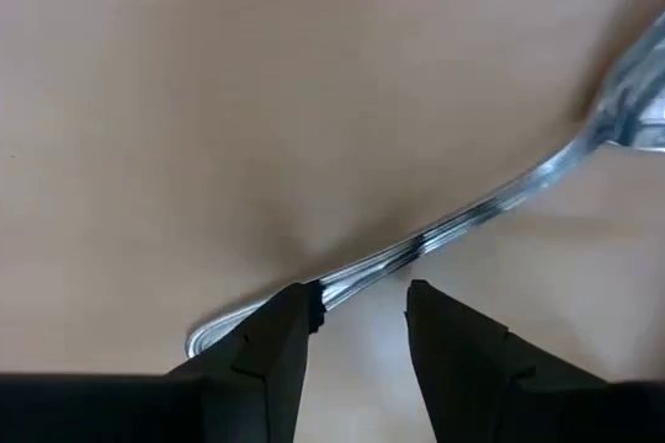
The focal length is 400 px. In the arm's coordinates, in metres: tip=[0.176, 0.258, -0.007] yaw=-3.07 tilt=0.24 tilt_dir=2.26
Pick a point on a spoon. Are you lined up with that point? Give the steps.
Spoon: pixel (652, 116)
Spot straight below the gripper: (358, 290)
Offset right in the picture ≈ 0.063 m
Offset up in the picture ≈ 0.048 m
Picture right, in the arm's axes = (cos(yaw), sin(yaw)) = (cos(-3.07), sin(-3.07)) = (-0.997, -0.072)
Picture up, in the arm's axes = (-sin(yaw), cos(yaw)) = (0.072, -0.997)
Move = offset right × picture right + offset up × picture up = 0.063 × (-0.997, -0.072) + 0.048 × (0.072, -0.997) = (-0.059, -0.052) m
Target = tip + move = (0.176, 0.258) + (-0.059, -0.052) = (0.117, 0.206) m
Length of the move = √((-0.059)² + (-0.052)²) = 0.079 m
Lined up (within 0.02 m)? 0.079 ≥ 0.02, so no
